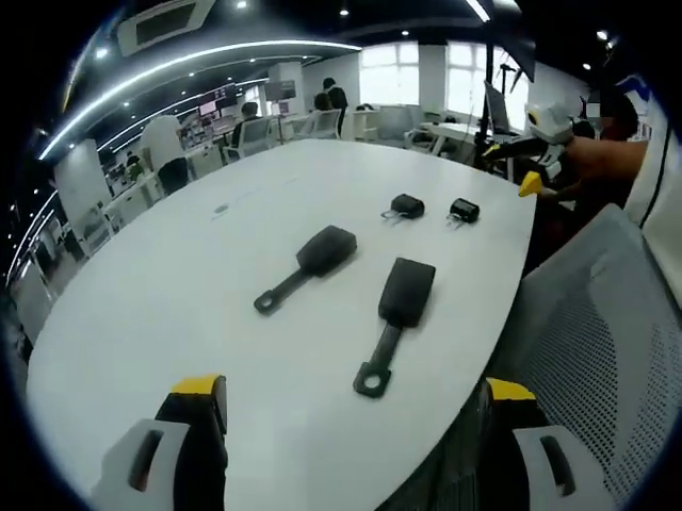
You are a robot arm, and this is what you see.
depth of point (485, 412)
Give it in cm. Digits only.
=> 6.7
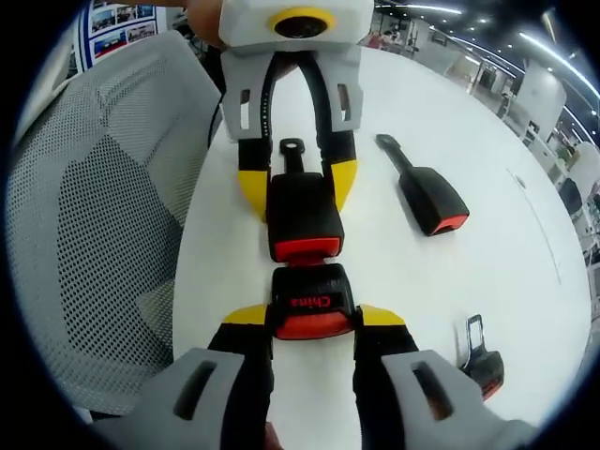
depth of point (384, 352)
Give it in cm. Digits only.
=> 6.3
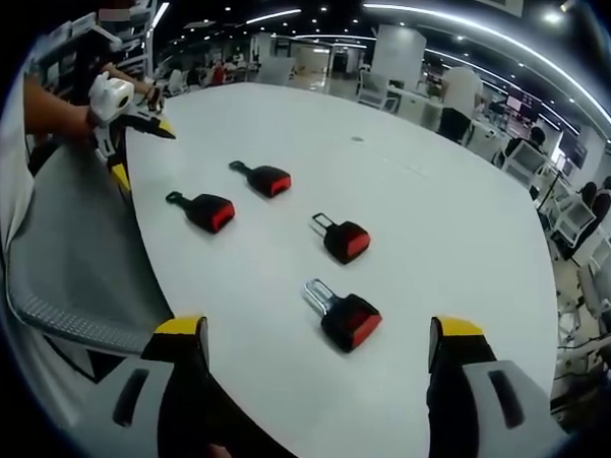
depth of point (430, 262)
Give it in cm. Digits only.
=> 30.4
